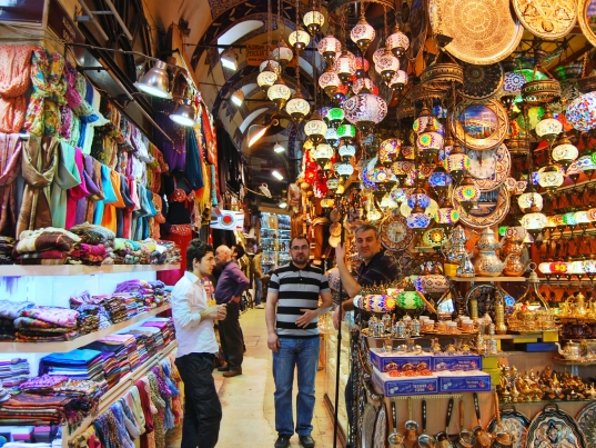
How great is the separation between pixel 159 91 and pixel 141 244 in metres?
1.19

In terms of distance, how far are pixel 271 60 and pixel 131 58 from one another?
1355 mm

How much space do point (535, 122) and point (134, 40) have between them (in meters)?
3.99

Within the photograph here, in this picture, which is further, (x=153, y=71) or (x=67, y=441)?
(x=153, y=71)

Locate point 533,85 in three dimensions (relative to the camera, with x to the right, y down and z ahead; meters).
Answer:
(1.76, -1.04, 3.40)

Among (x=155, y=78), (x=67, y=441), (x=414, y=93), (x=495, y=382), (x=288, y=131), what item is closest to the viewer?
(x=67, y=441)

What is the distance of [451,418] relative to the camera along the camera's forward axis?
2.40 metres

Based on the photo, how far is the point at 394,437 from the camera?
7.28 feet

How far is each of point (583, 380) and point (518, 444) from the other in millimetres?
743

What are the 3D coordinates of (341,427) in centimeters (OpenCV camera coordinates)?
(34, 157, 356)

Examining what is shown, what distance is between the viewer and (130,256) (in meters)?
3.24

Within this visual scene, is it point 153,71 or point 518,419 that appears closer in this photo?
point 518,419

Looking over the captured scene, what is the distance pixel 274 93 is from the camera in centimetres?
381

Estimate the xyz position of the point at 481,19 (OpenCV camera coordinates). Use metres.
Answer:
(1.21, -1.35, 3.02)

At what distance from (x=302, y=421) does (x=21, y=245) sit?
7.59 ft

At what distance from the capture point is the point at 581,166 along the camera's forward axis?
4.33m

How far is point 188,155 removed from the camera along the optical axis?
5481 millimetres

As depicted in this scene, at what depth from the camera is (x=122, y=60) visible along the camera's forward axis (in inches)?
169

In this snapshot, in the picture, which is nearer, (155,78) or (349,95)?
(155,78)

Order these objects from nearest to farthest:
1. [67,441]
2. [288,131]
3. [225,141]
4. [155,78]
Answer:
[67,441]
[155,78]
[225,141]
[288,131]

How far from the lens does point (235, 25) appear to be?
790 cm

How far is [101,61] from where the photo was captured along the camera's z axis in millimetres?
3555

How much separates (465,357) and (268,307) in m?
1.59
